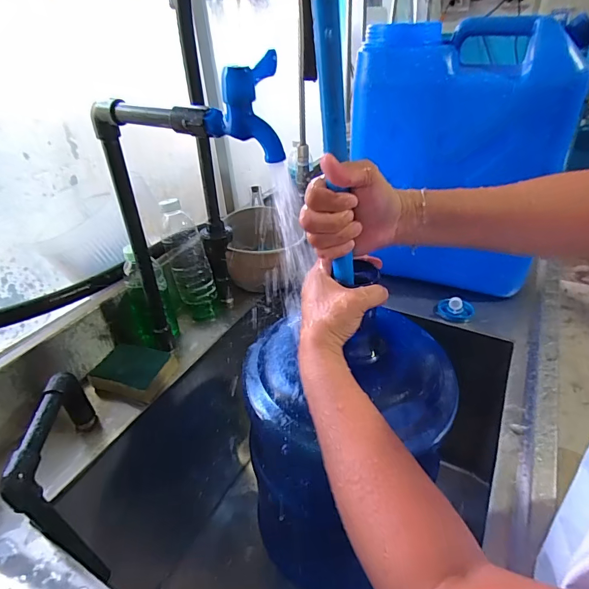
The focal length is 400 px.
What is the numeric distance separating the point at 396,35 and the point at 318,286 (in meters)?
0.43

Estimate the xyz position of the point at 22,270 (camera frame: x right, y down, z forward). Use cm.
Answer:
(-41.6, -3.8, 61.4)

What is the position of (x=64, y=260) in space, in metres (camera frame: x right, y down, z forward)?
(-0.340, -0.052, 0.595)

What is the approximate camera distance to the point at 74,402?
50.9cm

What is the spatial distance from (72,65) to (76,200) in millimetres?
211

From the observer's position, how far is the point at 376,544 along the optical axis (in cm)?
25.6

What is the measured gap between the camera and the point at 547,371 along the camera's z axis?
1.808 ft

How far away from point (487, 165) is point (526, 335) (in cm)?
27.0

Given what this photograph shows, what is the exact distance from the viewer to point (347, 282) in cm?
39.6

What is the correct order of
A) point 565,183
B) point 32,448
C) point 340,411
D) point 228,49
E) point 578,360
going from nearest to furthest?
point 340,411 → point 565,183 → point 32,448 → point 228,49 → point 578,360

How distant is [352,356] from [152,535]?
57.9 centimetres

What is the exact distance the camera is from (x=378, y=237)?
15.08 inches

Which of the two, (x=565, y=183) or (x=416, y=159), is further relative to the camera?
(x=416, y=159)

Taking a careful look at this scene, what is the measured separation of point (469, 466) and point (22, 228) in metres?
0.90

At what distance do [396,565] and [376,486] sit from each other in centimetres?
4.8

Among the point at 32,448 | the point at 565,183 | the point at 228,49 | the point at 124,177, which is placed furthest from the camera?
the point at 228,49

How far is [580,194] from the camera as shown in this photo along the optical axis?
1.152 feet

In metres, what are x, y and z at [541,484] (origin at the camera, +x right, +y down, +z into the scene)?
(0.262, 0.201, 0.421)

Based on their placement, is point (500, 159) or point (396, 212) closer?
point (396, 212)

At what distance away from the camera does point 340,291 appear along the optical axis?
1.276 ft

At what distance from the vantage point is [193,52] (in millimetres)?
585

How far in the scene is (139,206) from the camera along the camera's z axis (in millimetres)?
771
